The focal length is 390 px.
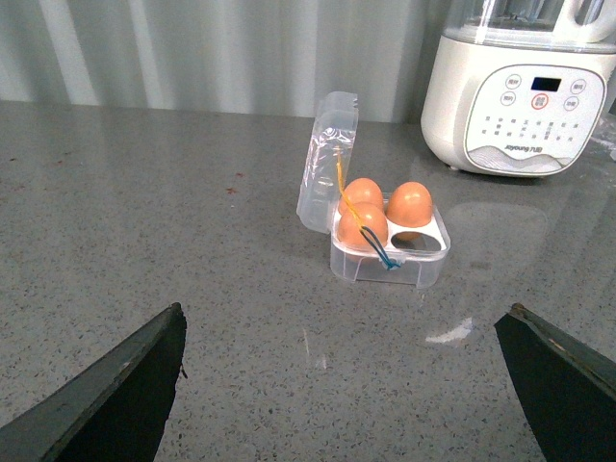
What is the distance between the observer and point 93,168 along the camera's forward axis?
496 mm

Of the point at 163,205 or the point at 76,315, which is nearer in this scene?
the point at 76,315

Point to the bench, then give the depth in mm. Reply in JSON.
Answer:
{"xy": [145, 221], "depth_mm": 390}

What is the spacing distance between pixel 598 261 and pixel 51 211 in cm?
55.5

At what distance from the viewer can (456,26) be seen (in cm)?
51.9

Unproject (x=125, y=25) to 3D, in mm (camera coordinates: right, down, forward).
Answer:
(-318, -370, 666)

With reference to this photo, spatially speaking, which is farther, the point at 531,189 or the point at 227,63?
the point at 227,63

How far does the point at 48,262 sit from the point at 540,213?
51.7 centimetres

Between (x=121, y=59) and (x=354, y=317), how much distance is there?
0.675m

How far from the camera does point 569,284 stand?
0.336 m

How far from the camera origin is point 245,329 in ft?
0.891

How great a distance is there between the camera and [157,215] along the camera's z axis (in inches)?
15.85

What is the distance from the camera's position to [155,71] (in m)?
0.707

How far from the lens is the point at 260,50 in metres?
0.687

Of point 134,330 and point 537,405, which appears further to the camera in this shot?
point 134,330

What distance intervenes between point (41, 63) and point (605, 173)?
0.977 meters

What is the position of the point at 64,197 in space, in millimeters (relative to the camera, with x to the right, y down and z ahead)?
(-271, -44, 426)

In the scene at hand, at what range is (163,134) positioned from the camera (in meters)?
0.634
